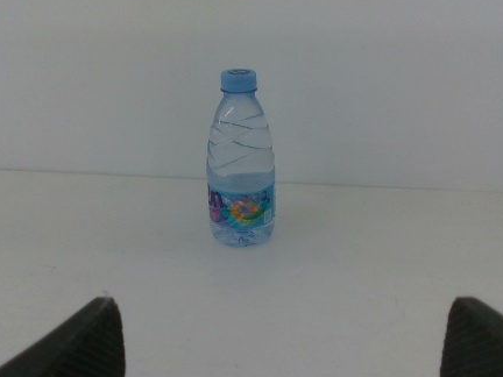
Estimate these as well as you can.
After going 850 mm forward, am I still short of the bottle?
No.
Looking at the image, is the bottle situated on the gripper's left or right?
left
